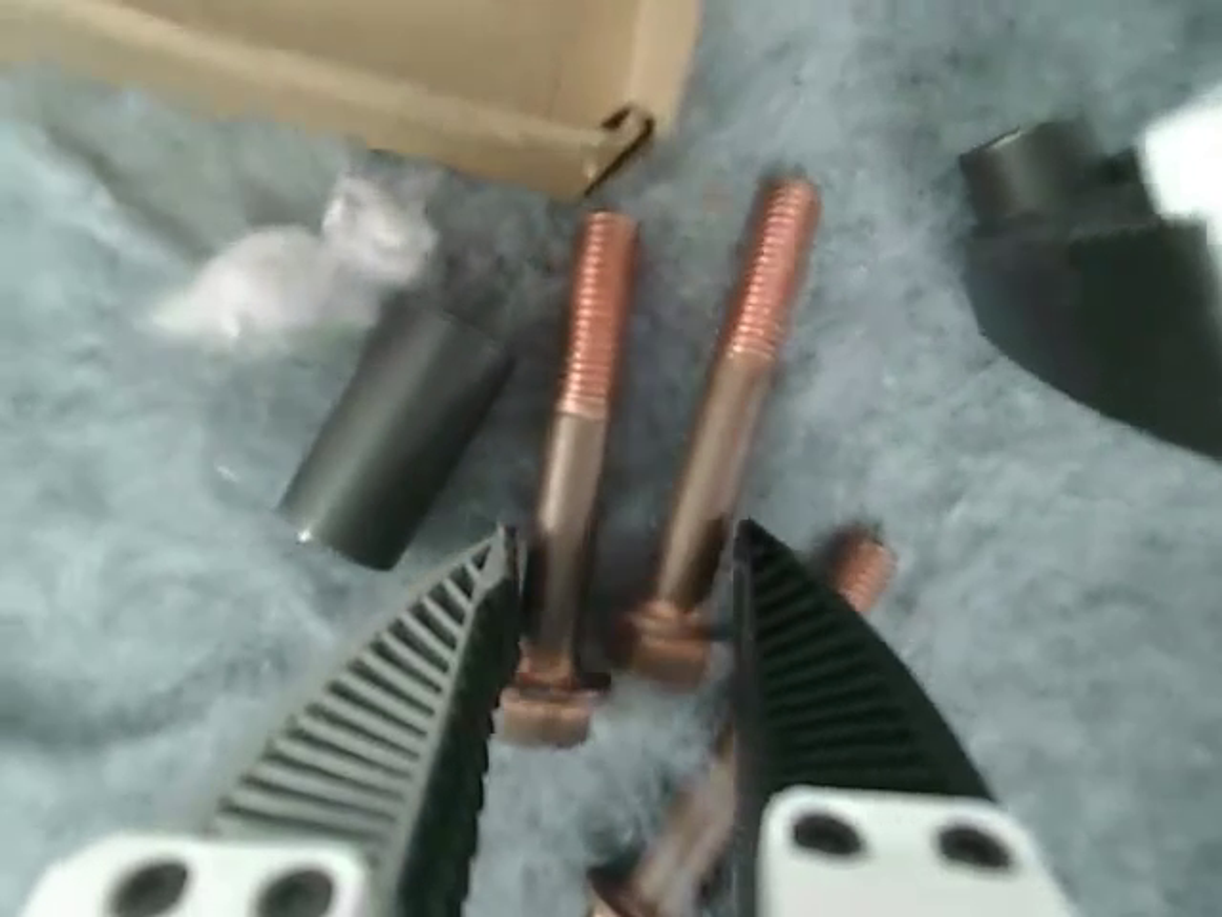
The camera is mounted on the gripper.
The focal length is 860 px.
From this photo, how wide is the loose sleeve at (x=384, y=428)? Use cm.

1.8 centimetres.

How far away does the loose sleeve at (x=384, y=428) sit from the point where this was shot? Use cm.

11.3 centimetres.

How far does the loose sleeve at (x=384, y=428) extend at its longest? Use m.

0.034 metres.

